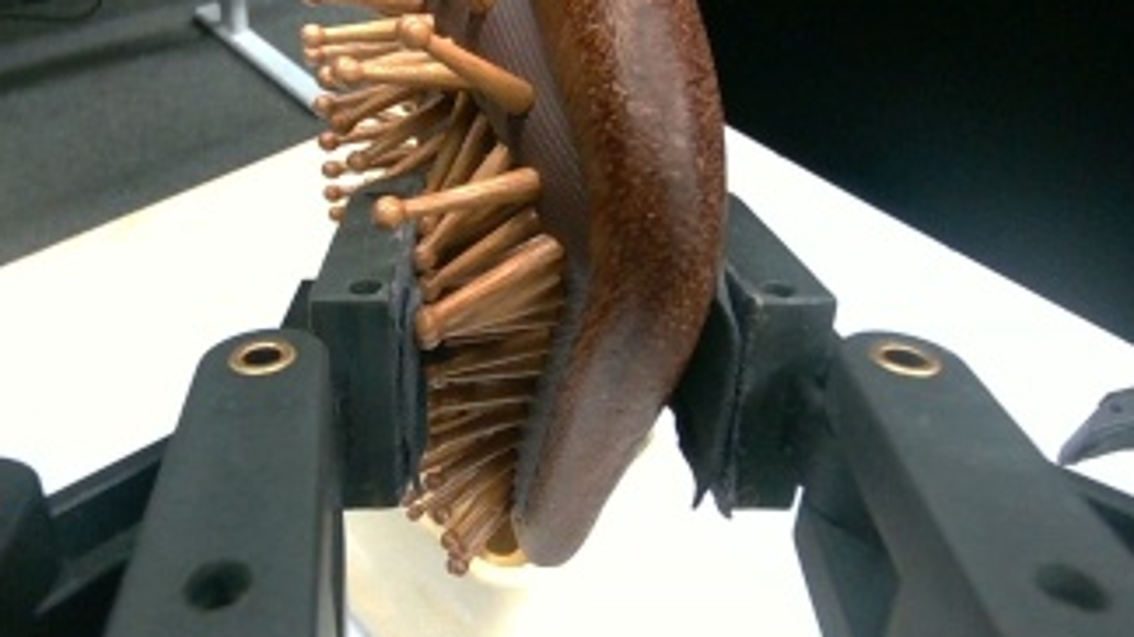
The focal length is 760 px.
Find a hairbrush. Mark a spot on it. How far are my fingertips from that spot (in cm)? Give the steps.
Where the fingertips would meet: pixel (554, 283), depth ≈ 11.2 cm
Hairbrush: pixel (516, 75), depth ≈ 8.8 cm
Forward = object depth - fingertip depth = 8.8 - 11.2 = -2.4 cm
Right of the fingertips ≈ -0.6 cm
Down from the fingertips ≈ -2.4 cm
Straight-line distance = √(forward² + right² + down²) = √((-2.4)² + (-0.6)² + (-2.4)²) = 3.4 cm
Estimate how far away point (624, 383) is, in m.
0.086
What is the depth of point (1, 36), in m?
1.667
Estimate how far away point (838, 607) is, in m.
0.075
